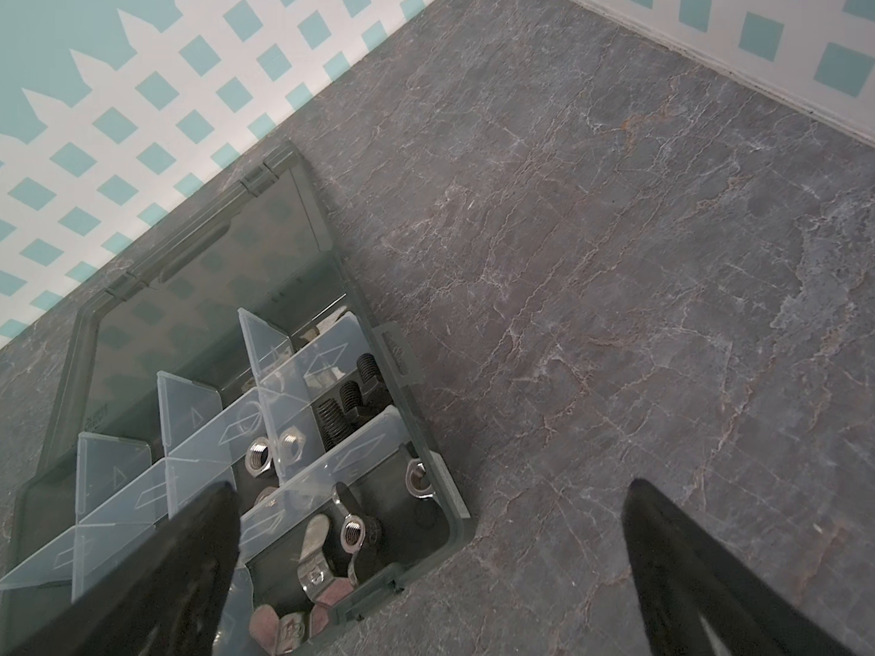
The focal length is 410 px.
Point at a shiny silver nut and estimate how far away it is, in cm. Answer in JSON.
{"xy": [258, 458], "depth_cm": 28.7}
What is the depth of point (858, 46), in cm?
25.5
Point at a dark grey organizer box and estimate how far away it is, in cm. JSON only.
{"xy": [194, 371], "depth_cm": 30.9}
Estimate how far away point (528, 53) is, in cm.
37.7
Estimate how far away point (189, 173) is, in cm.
51.9
